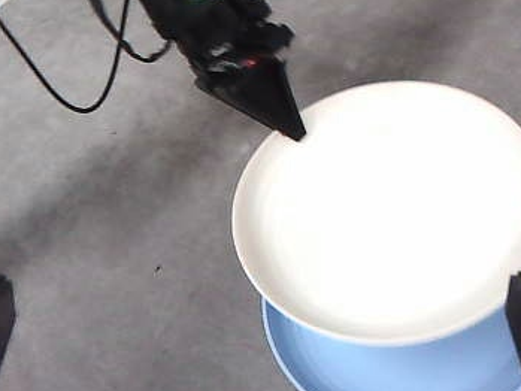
sideways offset of the white plate near (382, 229) from fingertips: Right by 8 cm.
gripper-frame offset to the blue plate near (442, 385): Right by 12 cm, down by 23 cm and forward by 24 cm.
